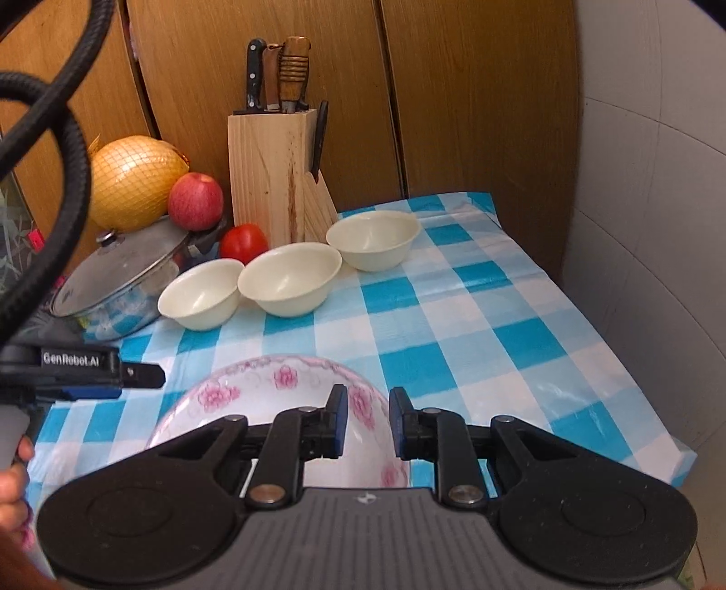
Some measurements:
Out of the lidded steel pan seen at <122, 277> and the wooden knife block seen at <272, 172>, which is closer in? Looking at the lidded steel pan seen at <122, 277> and the wooden knife block seen at <272, 172>, what sits nearer the lens is the lidded steel pan.
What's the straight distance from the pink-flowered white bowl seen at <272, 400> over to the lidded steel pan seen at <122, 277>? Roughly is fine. Measured in 3D, the distance from the pink-flowered white bowl seen at <272, 400> to the lidded steel pan seen at <122, 277> is 0.28 meters.
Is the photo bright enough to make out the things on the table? Yes, the light is good enough to see the things on the table clearly.
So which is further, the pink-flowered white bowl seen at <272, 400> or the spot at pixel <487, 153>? In this photo, of the pink-flowered white bowl seen at <272, 400> and the spot at pixel <487, 153>, the more distant one is the spot at pixel <487, 153>.
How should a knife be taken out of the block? By its handle, pulling slowly and steadily.
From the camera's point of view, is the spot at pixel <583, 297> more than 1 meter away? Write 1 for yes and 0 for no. 0
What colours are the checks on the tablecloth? The checks are blue and white.
